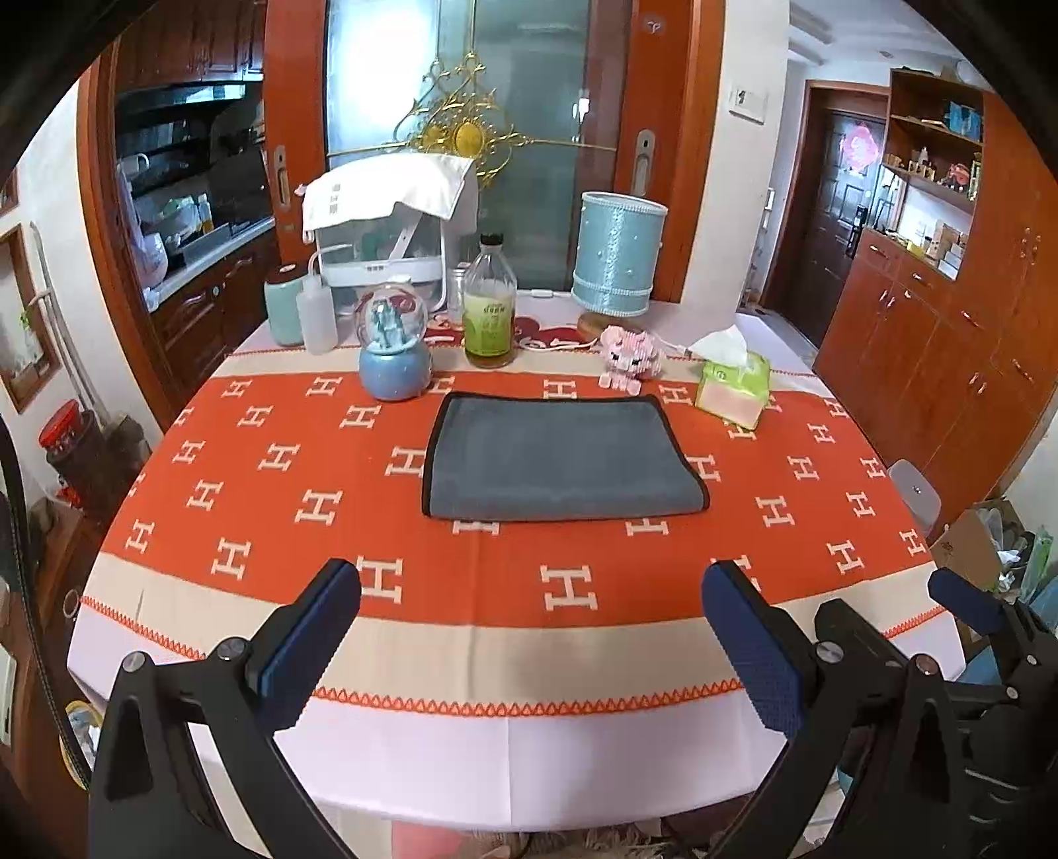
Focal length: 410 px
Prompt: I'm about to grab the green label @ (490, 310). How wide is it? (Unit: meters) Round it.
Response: 0.07 m.

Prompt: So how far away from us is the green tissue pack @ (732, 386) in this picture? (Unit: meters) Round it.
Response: 0.51 m.

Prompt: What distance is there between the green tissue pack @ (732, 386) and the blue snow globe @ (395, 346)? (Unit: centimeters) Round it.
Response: 45 cm.

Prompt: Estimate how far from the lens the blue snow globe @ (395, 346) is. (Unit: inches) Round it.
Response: 19 in.

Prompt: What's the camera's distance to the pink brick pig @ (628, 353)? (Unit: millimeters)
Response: 538 mm.

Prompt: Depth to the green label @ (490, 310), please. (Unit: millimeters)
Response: 522 mm.

